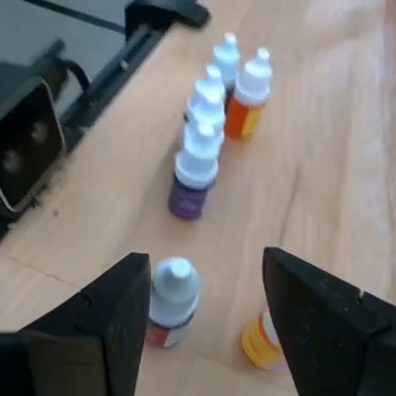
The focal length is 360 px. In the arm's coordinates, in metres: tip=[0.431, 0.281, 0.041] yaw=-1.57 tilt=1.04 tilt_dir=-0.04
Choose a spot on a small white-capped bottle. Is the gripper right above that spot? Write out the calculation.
Small white-capped bottle: at (171, 300)
Going straight down, the gripper lands at: (192, 310)
Offset right in the picture ≈ -0.010 m
Offset up in the picture ≈ -0.011 m (measured in the arm's xy plane; from this camera angle, the point appears above the landing spot)
Picture right, in the arm's axes = (cos(yaw), sin(yaw)) = (cos(-1.57), sin(-1.57)) = (0.001, -1.000)
Picture up, in the arm's axes = (-sin(yaw), cos(yaw)) = (1.000, 0.001)
Move = offset right × picture right + offset up × picture up = -0.010 × (0.001, -1.000) + (-0.011) × (1.000, 0.001) = (-0.011, 0.010) m
Goal = tip + move = (0.431, 0.281) + (-0.011, 0.010) = (0.420, 0.291) m
Distance to move = √((-0.011)² + 0.010²) = 0.015 m
Lined up (within 0.02 m)? 0.015 < 0.02, so yes
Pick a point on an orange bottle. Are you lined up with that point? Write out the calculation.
Orange bottle: at (259, 341)
Going straight down, the gripper lands at: (192, 310)
Offset right in the picture ≈ 0.021 m
Offset up in the picture ≈ -0.015 m
Picture right, in the arm's axes = (cos(yaw), sin(yaw)) = (cos(-1.57), sin(-1.57)) = (0.001, -1.000)
Picture up, in the arm's axes = (-sin(yaw), cos(yaw)) = (1.000, 0.001)
Move = offset right × picture right + offset up × picture up = 0.021 × (0.001, -1.000) + (-0.015) × (1.000, 0.001) = (-0.015, -0.021) m
Goal = tip + move = (0.431, 0.281) + (-0.015, -0.021) = (0.416, 0.260) m
Distance to move = √((-0.015)² + (-0.021)²) = 0.026 m
Lined up (within 0.02 m)? 0.026 ≥ 0.02, so no
